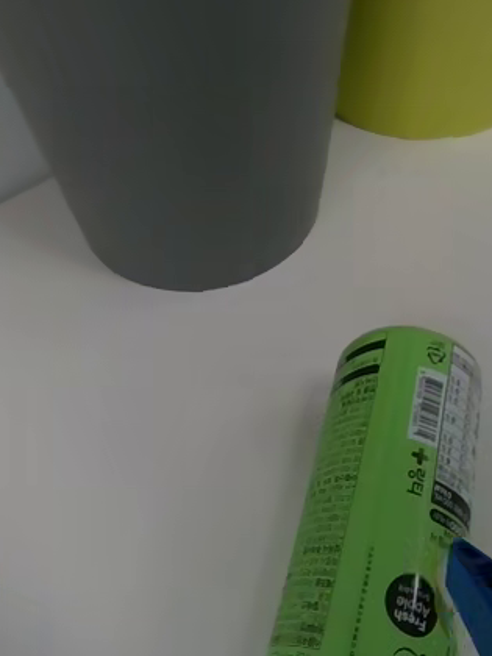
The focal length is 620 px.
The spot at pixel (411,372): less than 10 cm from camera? no
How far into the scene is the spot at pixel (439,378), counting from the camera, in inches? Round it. It's roughly 10 in from the lens.
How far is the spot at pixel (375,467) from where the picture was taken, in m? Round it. The depth is 0.22 m.
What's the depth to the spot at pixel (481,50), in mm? Depth: 395 mm.
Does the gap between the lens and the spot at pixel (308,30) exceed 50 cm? no
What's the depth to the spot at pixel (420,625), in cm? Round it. The spot at pixel (420,625) sits about 19 cm away.
